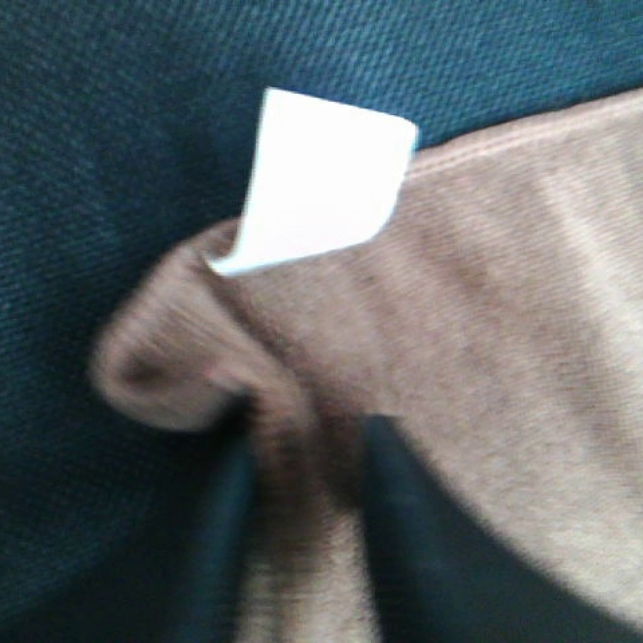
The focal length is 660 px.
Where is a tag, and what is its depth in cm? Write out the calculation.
Location: (314, 181)
Edge pixels: (249, 176), (388, 221)
Size in pixels = √((388 − 249)² + (221 − 176)²) = 146 px
Physical size ≈ 2.7 cm
Distance = focal length × physical size ÷ size in pixels = 660 × 2.7 ÷ 146 = 12.2 cm
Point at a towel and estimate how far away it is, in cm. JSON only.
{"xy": [548, 336], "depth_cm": 13.1}
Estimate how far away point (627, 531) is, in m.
0.139
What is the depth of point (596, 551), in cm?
13.6
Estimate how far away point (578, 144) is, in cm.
13.1
